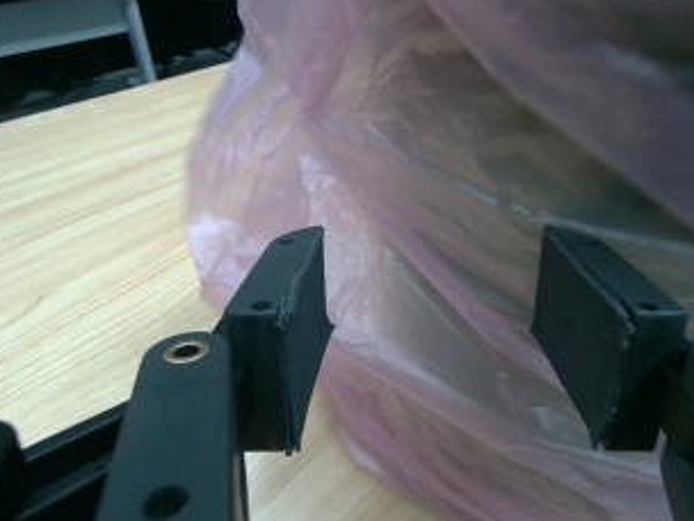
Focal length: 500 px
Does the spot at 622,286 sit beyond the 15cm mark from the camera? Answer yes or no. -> no
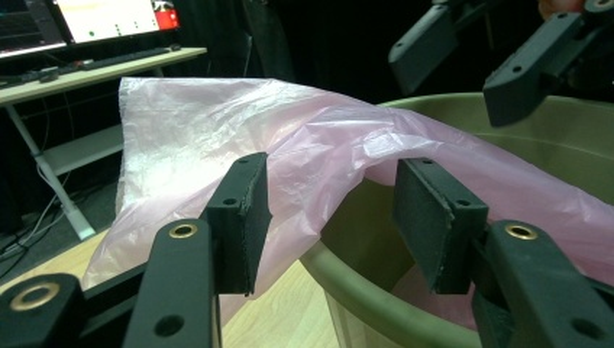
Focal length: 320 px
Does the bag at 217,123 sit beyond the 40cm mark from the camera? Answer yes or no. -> no
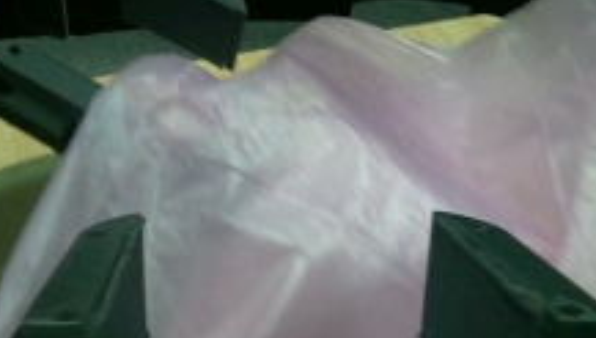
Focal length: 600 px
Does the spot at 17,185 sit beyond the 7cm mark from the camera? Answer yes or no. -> yes
